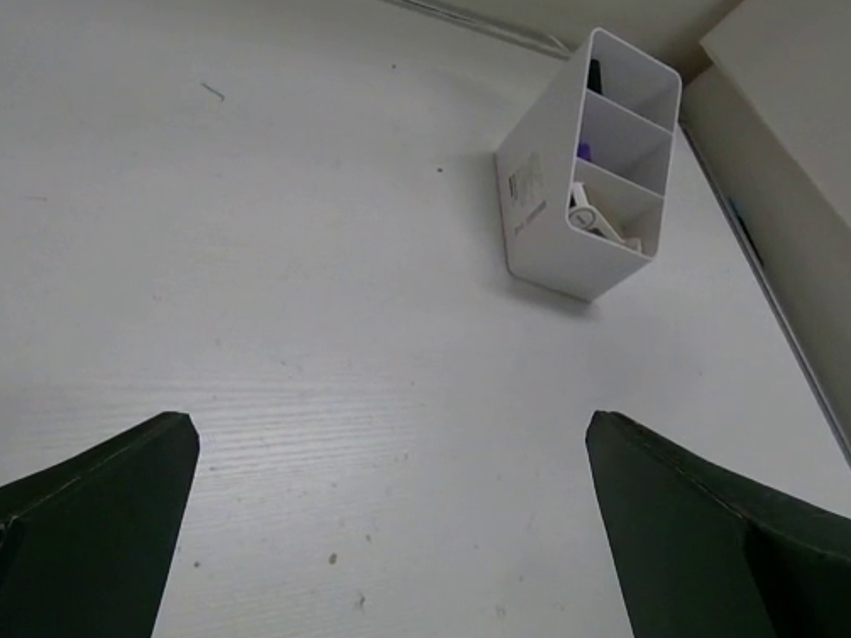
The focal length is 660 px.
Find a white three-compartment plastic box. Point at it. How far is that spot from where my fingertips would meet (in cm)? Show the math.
Where the fingertips would meet: at (389, 425), depth ≈ 14.9 cm
White three-compartment plastic box: at (620, 124), depth ≈ 51.6 cm
Ahead = object depth - fingertip depth = 51.6 - 14.9 = 36.7 cm
Right of the fingertips ≈ 16.6 cm
Down from the fingertips ≈ -19.5 cm
Straight-line distance = √(ahead² + right² + down²) = √(36.7² + 16.6² + (-19.5)²) = 44.8 cm
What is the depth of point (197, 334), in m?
0.37
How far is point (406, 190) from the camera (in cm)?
51.1
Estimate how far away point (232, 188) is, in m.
0.43
